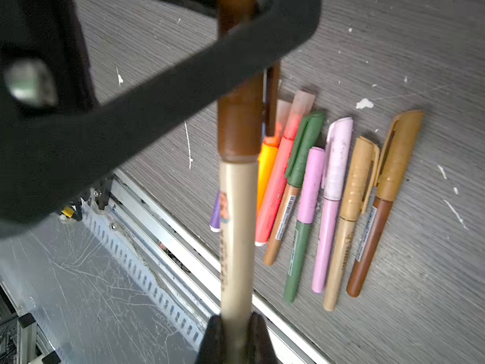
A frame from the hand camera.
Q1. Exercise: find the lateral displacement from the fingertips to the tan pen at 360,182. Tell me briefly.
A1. Best guess: 85 millimetres to the right.

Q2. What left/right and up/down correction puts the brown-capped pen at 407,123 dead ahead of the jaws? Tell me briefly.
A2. 105 millimetres to the right and 41 millimetres up.

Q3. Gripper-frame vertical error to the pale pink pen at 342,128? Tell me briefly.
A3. You'd move 32 millimetres up.

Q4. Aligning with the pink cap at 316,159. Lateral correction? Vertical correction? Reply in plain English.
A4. 55 millimetres to the right and 10 millimetres up in the gripper's frame.

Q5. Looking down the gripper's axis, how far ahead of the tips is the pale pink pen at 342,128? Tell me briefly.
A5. 123 millimetres.

